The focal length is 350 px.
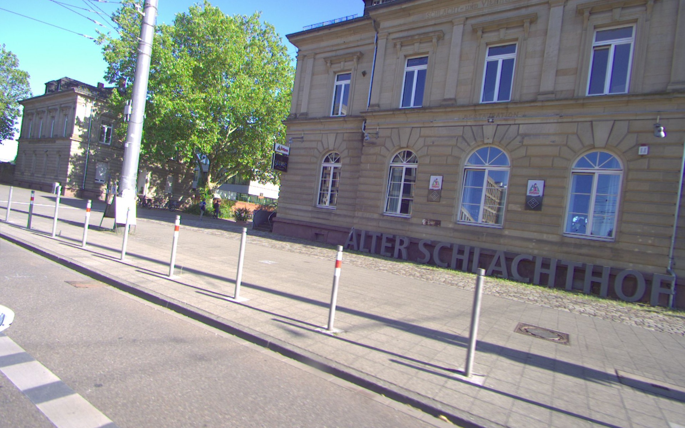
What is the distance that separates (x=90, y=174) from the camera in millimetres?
34893

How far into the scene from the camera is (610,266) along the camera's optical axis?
10.6 m

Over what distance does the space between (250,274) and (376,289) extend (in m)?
2.82

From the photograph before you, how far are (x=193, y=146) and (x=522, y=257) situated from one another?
34.2 m

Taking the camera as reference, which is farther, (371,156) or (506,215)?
(371,156)

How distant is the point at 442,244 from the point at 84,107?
37.5 meters

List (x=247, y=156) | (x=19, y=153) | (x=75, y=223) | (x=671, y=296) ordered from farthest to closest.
1. (x=19, y=153)
2. (x=247, y=156)
3. (x=75, y=223)
4. (x=671, y=296)

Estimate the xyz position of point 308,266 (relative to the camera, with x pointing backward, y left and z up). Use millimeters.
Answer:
(-9801, 1000, -1146)

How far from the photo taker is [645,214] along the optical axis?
1022 centimetres

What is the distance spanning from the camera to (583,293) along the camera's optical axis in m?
10.7

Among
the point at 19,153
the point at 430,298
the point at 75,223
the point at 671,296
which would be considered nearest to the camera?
the point at 430,298

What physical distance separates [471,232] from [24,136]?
52161 mm

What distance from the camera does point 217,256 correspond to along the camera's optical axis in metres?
9.51

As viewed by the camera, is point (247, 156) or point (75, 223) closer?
point (75, 223)

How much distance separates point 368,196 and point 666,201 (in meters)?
9.72

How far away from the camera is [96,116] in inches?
1377

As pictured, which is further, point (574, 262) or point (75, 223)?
point (75, 223)

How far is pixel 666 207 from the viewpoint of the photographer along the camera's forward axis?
9.97 metres

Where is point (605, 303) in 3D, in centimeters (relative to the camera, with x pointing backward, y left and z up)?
(-945, -702, -207)

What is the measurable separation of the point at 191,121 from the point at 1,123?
1336 inches

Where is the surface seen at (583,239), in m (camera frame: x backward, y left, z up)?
(-11.13, -7.58, -0.49)

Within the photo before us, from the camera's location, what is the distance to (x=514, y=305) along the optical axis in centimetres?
774

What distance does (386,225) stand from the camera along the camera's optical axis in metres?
14.7
